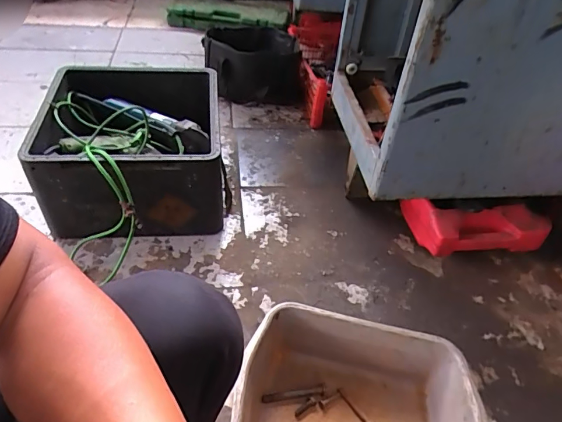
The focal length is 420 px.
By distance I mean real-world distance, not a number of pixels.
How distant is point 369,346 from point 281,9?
1.173m

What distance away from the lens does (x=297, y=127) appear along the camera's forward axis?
3.846 ft

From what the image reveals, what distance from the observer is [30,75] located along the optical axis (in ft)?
3.826

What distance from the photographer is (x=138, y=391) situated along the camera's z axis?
238mm

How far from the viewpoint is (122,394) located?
234 millimetres

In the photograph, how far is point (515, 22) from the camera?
1.662 ft

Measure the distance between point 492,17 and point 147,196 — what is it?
62.9cm

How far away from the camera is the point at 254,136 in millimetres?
1133

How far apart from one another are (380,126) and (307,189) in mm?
233

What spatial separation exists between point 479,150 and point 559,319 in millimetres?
398

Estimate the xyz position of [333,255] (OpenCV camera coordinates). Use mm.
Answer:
(112, 95, 912)

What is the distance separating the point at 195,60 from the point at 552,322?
3.695ft

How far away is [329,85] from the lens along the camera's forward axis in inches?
41.25

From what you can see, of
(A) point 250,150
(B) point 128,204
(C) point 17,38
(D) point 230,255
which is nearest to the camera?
(B) point 128,204

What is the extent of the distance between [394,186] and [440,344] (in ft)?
0.899

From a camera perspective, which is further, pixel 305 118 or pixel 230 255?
pixel 305 118

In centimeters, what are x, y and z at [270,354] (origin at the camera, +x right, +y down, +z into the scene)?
(-1.8, 23.4, 69.0)

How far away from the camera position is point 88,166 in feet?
2.391

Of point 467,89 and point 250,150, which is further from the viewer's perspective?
point 250,150

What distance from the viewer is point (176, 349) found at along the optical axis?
0.321 m

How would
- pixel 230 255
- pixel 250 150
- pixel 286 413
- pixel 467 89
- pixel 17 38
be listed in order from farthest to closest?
1. pixel 17 38
2. pixel 250 150
3. pixel 230 255
4. pixel 286 413
5. pixel 467 89

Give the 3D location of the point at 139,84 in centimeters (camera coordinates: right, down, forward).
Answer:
(-31.3, -27.9, 93.7)

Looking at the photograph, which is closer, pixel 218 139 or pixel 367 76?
pixel 218 139
